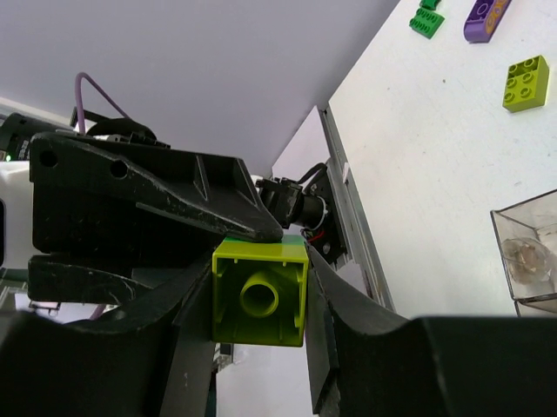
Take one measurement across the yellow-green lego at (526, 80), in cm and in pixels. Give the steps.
True size ~ 5.3 cm
Edge pixels: (523, 109), (530, 58)
Apparent size = sqrt((530 - 523)**2 + (109 - 58)**2) = 51 px
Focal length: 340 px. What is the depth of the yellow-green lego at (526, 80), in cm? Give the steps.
Depth = focal length * true size / apparent size = 340 * 5.3 / 51 = 35.3 cm
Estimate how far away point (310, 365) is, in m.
0.10
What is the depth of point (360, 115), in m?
0.65
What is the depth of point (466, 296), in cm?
36.7
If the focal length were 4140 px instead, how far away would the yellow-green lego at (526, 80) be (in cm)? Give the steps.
Depth = focal length * true size / apparent size = 4140 * 5.3 / 51 = 430.2 cm
